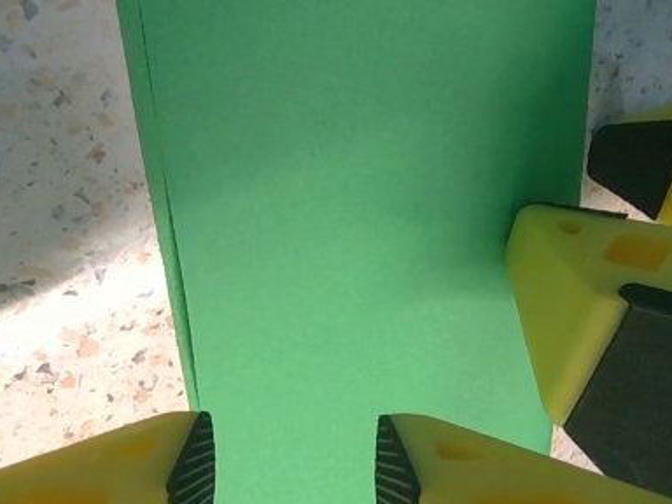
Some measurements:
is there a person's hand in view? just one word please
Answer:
no
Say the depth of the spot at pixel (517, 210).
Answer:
0.163 m
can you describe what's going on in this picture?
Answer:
a flat green sheet, which looks like paper, lies on a pale speckled surface with patches of sunlight and shade. two yellow gripper fingers with black ridged tips reach in from the bottom edge. more yellow and black parts are visible on the right.
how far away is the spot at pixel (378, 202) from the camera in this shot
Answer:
0.140 m
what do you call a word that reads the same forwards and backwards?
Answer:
a palindrome
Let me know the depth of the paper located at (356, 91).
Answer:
0.127 m
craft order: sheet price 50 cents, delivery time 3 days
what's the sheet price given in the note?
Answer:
the sheet price is 50 cents.
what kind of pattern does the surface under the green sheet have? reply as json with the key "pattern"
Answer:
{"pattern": "speckled"}
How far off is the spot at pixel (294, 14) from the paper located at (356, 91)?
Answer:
0.020 m
